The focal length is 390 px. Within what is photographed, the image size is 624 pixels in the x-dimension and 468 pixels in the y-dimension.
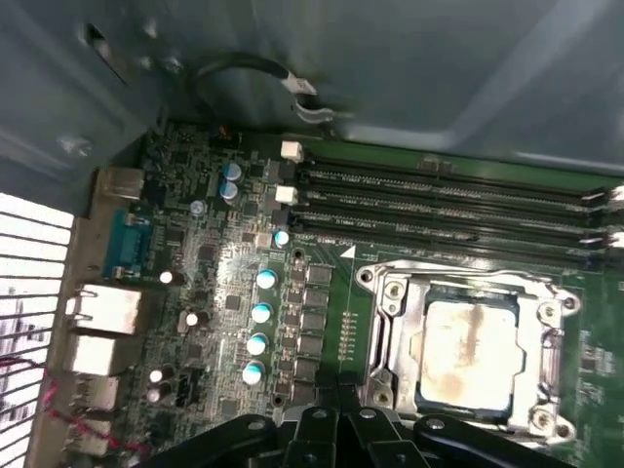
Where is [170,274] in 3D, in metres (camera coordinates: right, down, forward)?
(-0.060, 0.016, 0.167)

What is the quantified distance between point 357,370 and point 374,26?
0.444 feet

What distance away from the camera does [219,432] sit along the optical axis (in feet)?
0.32

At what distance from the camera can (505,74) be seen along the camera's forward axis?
123 millimetres

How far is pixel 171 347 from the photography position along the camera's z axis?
17.5 centimetres

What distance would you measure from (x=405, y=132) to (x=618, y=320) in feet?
0.43

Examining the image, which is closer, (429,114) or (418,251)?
(429,114)

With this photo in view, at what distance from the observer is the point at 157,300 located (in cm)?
17.1

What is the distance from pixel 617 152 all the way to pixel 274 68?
14.9 centimetres

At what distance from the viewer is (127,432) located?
167 millimetres

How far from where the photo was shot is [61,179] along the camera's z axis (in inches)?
5.24

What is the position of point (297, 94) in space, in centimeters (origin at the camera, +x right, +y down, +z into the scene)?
(-0.5, -5.7, 15.3)

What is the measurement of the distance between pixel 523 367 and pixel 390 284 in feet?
0.22

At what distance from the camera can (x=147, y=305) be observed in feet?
0.53

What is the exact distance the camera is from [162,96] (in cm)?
14.3

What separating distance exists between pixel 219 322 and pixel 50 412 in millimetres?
70

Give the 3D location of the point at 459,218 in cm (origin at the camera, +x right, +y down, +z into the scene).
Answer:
(7.0, -0.9, 18.0)

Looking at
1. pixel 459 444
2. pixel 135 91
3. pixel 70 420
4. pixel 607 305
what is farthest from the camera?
pixel 607 305

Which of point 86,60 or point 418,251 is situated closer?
point 86,60

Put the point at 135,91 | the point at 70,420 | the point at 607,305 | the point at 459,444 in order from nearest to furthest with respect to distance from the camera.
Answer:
the point at 459,444, the point at 135,91, the point at 70,420, the point at 607,305

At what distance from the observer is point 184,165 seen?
0.609ft

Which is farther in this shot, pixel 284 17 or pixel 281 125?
pixel 281 125

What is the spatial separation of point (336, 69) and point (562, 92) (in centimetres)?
7.5
